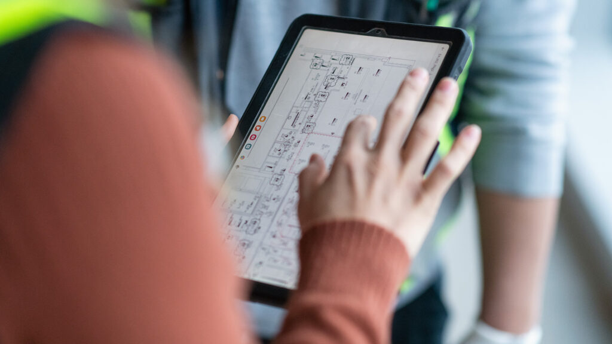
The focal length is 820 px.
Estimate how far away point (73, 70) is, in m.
0.41
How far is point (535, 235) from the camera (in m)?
0.86
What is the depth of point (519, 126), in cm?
81.1
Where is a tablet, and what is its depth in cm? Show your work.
Location: (315, 125)
Endpoints: (232, 252), (386, 22)
Apparent size = √((386 − 232)² + (252 − 22)²) = 277 px
Physical size ≈ 21.0 cm
Distance = focal length × physical size ÷ apparent size = 820 × 21.0 ÷ 277 = 62.2 cm
